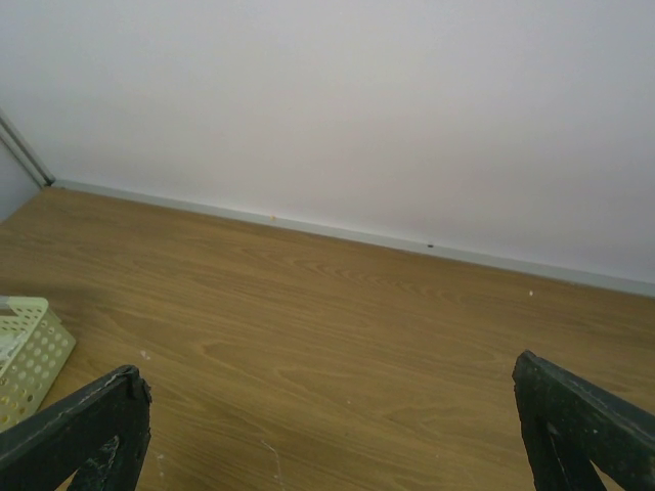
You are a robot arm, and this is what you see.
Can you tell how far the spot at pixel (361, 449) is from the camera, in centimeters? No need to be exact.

Its depth is about 42 cm.

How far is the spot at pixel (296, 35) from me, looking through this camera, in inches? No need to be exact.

Roughly 17 in.

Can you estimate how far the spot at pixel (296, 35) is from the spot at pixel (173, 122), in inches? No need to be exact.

Roughly 10 in.

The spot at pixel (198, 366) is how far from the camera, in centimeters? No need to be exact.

Close to 50 cm.

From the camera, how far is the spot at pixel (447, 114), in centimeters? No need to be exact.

The depth is 45 cm.

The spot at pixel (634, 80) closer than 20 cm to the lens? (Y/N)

N

